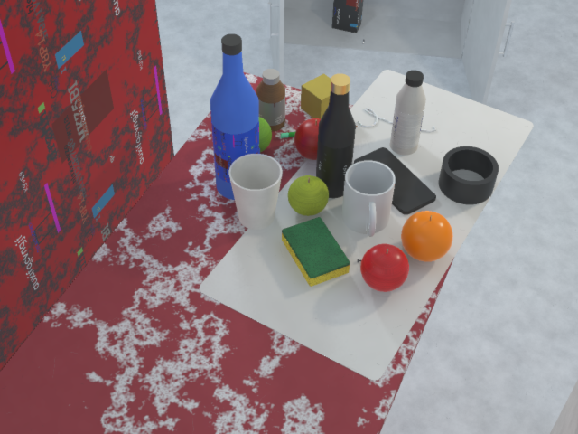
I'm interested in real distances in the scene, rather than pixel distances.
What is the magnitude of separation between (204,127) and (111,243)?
1.023 ft

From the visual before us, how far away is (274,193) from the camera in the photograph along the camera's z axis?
130.4 cm

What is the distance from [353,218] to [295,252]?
0.386 ft

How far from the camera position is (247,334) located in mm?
1227

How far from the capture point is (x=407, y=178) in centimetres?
143.8

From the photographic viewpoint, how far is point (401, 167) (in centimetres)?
145.6

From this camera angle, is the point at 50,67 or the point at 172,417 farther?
the point at 50,67

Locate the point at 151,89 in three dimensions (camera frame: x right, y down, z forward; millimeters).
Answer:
(-289, -268, 1734)

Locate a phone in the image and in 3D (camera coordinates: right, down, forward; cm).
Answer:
(405,183), at (20.2, -5.7, 142.9)

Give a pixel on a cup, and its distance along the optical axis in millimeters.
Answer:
(256, 177), 1362 millimeters

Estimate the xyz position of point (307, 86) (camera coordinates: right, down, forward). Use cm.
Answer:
(3.4, -24.1, 152.9)

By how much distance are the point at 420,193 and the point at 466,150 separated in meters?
0.11

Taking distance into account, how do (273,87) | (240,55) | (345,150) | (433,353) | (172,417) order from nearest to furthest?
1. (172,417)
2. (240,55)
3. (345,150)
4. (273,87)
5. (433,353)

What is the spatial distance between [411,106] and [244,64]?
1.71 meters

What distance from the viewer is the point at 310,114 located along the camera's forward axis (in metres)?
1.56

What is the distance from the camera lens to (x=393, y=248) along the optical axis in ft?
4.12

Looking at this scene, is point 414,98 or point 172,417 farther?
point 414,98

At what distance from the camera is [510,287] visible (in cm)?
236.0

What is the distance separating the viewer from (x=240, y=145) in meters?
1.32
